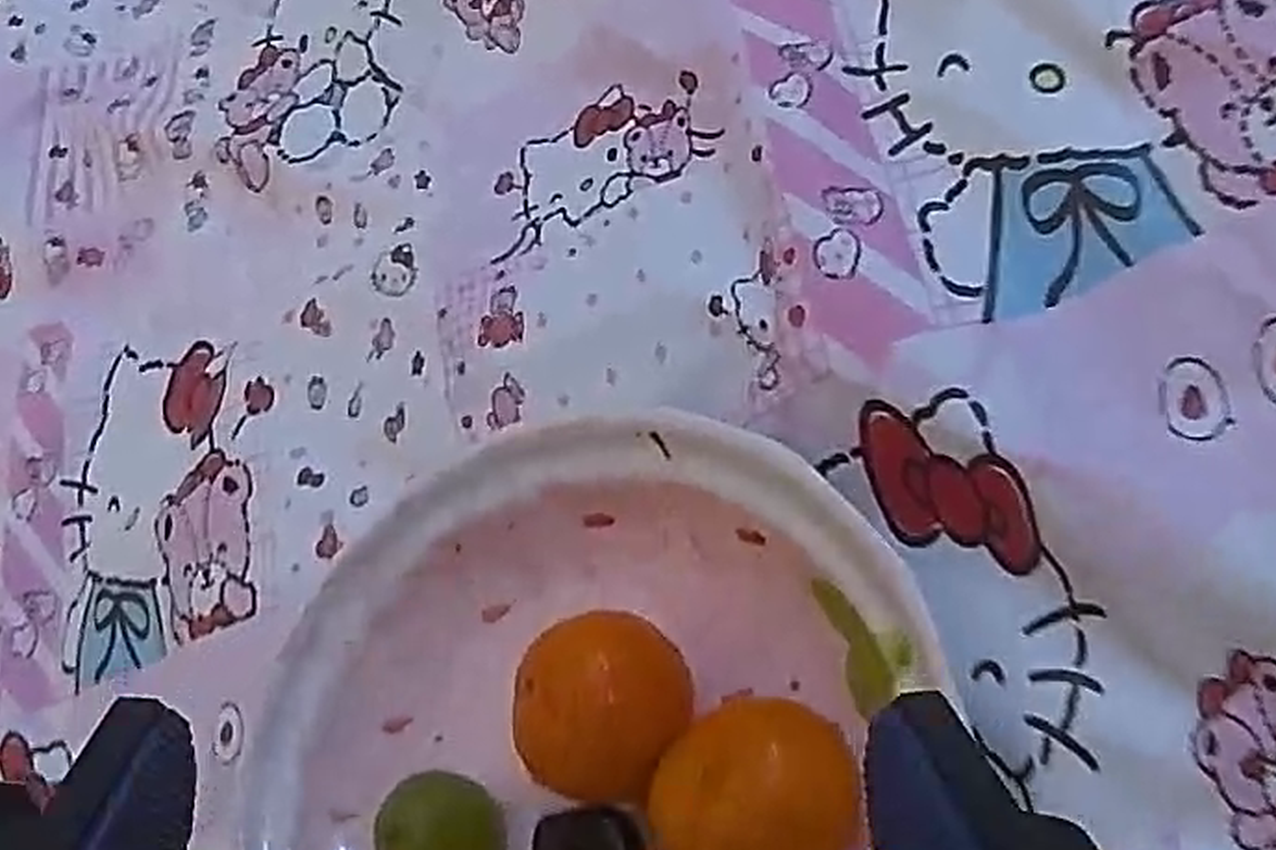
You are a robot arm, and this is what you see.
A grasp on the small orange seen at (599,686) requires a jaw opening of about 4 cm.
The depth at the small orange seen at (599,686) is 24 cm.
The distance between the lens and the grape seen at (436,836) is 26 cm.
